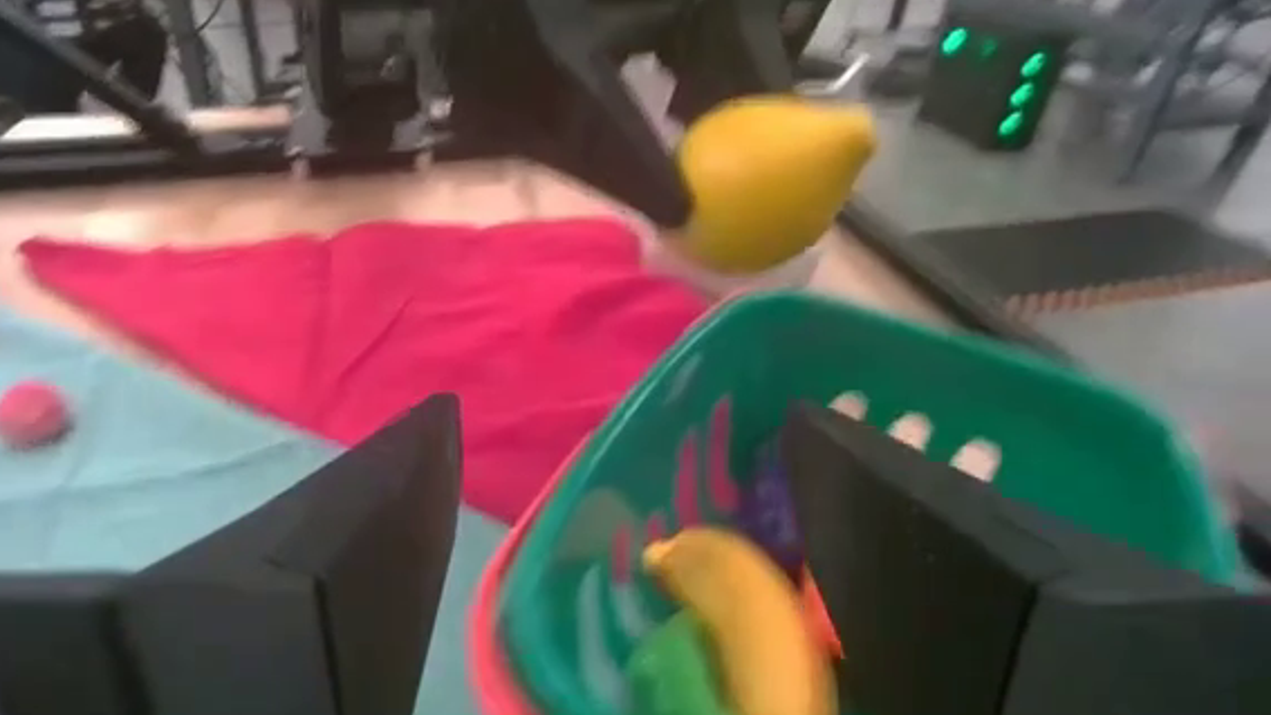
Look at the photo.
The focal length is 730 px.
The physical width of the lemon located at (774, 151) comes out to 4.1 cm.
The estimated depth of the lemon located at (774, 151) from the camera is 17.5 cm.
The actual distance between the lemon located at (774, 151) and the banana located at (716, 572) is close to 15.9 cm.
